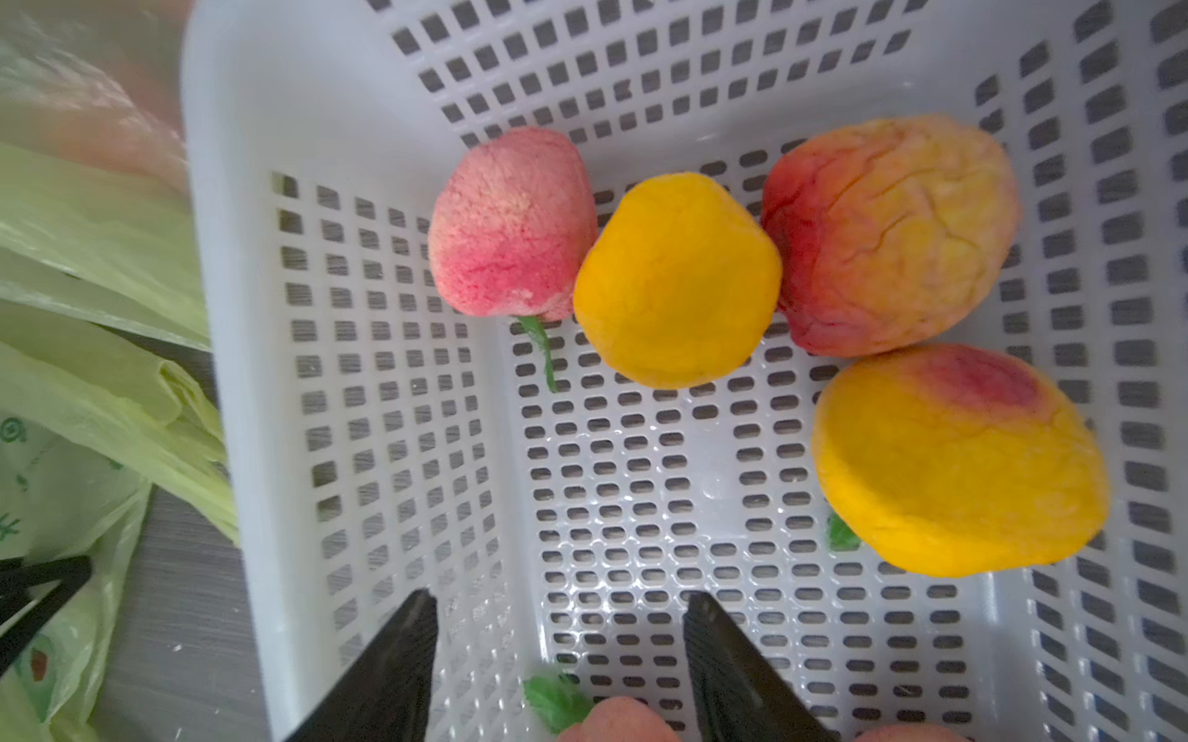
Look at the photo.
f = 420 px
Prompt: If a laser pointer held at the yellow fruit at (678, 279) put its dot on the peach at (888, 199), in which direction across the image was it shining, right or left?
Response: right

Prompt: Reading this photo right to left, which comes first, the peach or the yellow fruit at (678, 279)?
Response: the peach

